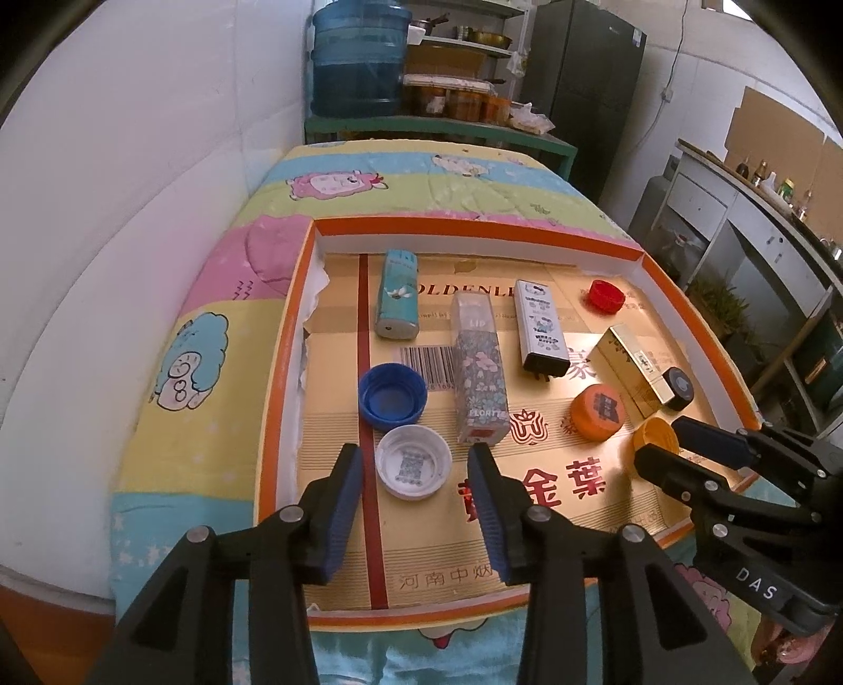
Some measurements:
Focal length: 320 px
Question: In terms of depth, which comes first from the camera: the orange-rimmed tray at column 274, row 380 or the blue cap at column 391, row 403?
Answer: orange-rimmed tray

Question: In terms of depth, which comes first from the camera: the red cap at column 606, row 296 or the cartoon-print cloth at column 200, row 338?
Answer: cartoon-print cloth

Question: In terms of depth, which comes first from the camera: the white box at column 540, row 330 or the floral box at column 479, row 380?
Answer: floral box

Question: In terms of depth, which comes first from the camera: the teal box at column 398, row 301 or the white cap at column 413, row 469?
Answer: white cap

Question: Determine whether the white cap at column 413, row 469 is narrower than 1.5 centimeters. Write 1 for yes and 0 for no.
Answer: 0

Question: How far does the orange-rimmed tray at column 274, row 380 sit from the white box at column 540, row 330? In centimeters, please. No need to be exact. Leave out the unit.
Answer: 14

